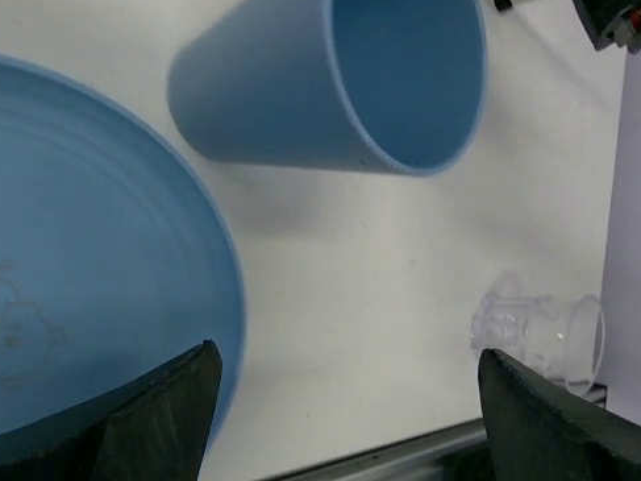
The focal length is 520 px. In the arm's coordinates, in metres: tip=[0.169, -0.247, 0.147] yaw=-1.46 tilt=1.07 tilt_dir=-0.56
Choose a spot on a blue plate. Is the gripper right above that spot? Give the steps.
Blue plate: pixel (94, 265)
Spot straight below the gripper: (139, 307)
Error right in the image ≈ -0.019 m
Error up in the image ≈ 0.020 m
Image right, in the arm's axes = (cos(yaw), sin(yaw)) = (cos(-1.46), sin(-1.46)) = (0.111, -0.994)
Image up, in the arm's axes = (-sin(yaw), cos(yaw)) = (0.994, 0.111)
Move = error right * image right + error up * image up = -0.019 * (0.111, -0.994) + 0.020 * (0.994, 0.111) = (0.018, 0.021) m
New position = tip + move = (0.169, -0.247) + (0.018, 0.021) = (0.187, -0.226) m
Distance to move = sqrt(0.018^2 + 0.021^2) = 0.028 m
Lined up (within 0.02 m)? 0.028 >= 0.02, so no
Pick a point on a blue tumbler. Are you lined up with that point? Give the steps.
Blue tumbler: pixel (338, 73)
Spot straight below the gripper: (139, 307)
Error right in the image ≈ 0.007 m
Error up in the image ≈ 0.082 m
Image right, in the arm's axes = (cos(yaw), sin(yaw)) = (cos(-1.46), sin(-1.46)) = (0.111, -0.994)
Image up, in the arm's axes = (-sin(yaw), cos(yaw)) = (0.994, 0.111)
Move = error right * image right + error up * image up = 0.007 * (0.111, -0.994) + 0.082 * (0.994, 0.111) = (0.082, 0.002) m
New position = tip + move = (0.169, -0.247) + (0.082, 0.002) = (0.251, -0.245) m
Distance to move = sqrt(0.082^2 + 0.002^2) = 0.082 m
Lined up (within 0.02 m)? 0.082 >= 0.02, so no
